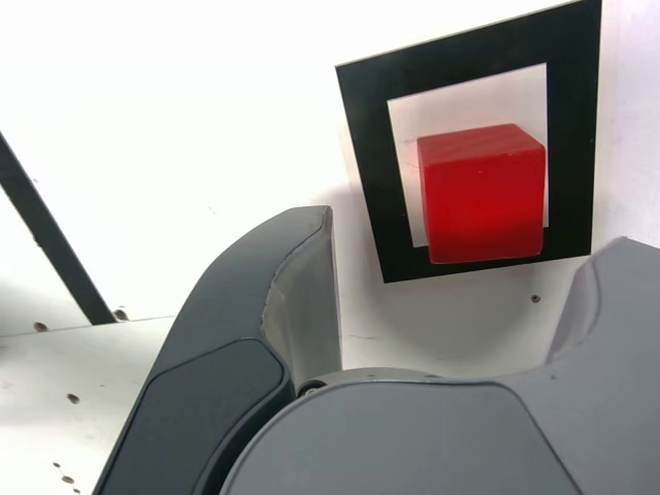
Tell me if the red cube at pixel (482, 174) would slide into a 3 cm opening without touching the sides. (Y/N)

N.

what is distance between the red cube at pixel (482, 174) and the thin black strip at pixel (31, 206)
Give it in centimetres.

23.0 cm.

